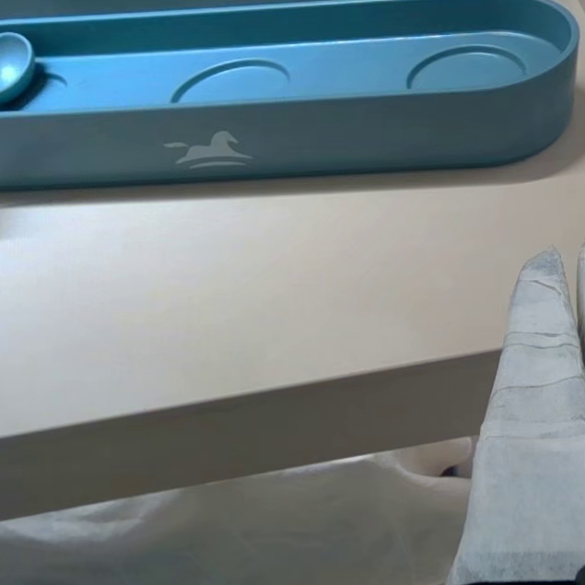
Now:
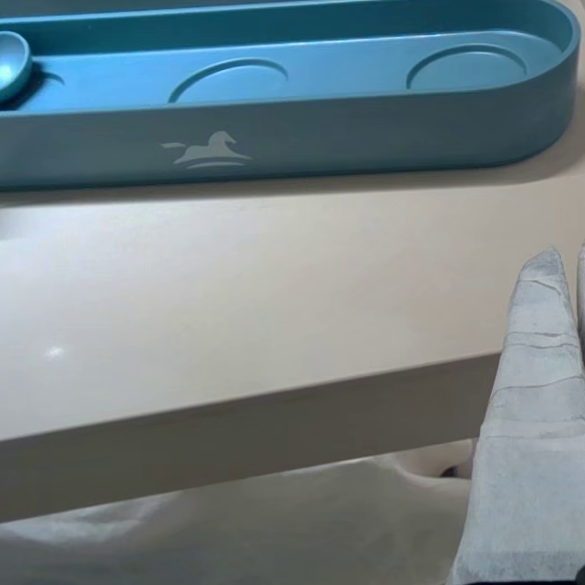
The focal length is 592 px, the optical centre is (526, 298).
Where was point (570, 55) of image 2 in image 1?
[569, 56]
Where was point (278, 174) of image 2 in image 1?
[280, 174]
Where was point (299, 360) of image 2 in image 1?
[301, 357]
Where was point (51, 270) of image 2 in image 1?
[54, 269]
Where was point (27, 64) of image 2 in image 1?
[30, 65]
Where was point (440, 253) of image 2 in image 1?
[441, 252]
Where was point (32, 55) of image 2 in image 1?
[35, 56]
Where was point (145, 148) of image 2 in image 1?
[147, 148]
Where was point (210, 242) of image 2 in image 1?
[212, 241]
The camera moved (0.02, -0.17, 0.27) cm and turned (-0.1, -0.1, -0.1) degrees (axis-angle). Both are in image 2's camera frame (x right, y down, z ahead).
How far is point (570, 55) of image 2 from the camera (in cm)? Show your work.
Same point in image 1: (569, 56)
Lens distortion: small
Without the rotation = (569, 56) rotated by (0.1, 0.1, 0.1) degrees = (570, 55)
Shift in x = 570 - 570 = 0 px, too small to triangulate
Depth: about 31.4 cm
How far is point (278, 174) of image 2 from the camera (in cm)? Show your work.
Same point in image 1: (280, 174)
Lens distortion: small
Without the rotation = (280, 174) rotated by (0.1, 0.1, 0.1) degrees = (281, 173)
Shift in x = 281 - 278 = 3 px, too small to triangulate
Depth: about 34.3 cm
